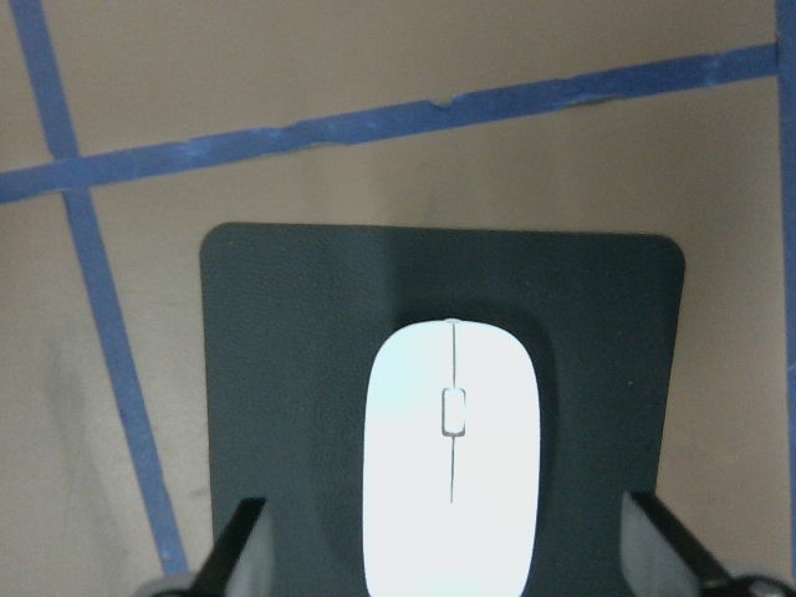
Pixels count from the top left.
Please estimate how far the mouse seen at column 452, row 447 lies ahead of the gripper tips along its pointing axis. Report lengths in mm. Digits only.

34

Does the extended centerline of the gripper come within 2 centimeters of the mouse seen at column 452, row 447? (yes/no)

yes

